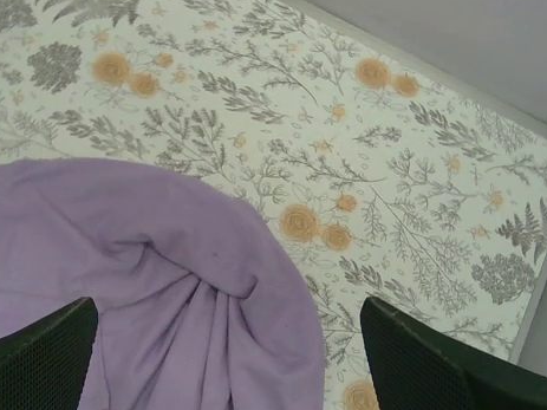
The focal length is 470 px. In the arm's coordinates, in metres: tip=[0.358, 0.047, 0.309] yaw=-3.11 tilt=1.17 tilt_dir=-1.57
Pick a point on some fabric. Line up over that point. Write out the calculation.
Fabric: pixel (206, 372)
Going straight down, the gripper lands at: (204, 358)
Error right in the image ≈ 0.002 m
Error up in the image ≈ -0.012 m
Image right, in the arm's axes = (cos(yaw), sin(yaw)) = (cos(-3.11), sin(-3.11)) = (-1.000, -0.032)
Image up, in the arm's axes = (-sin(yaw), cos(yaw)) = (0.032, -1.000)
Move = error right * image right + error up * image up = 0.002 * (-1.000, -0.032) + (-0.012) * (0.032, -1.000) = (-0.002, 0.012) m
Goal = tip + move = (0.358, 0.047) + (-0.002, 0.012) = (0.356, 0.059) m
Distance to move = sqrt((-0.002)^2 + 0.012^2) = 0.012 m
Lined up already (within 0.02 m)? 0.012 < 0.02, so yes
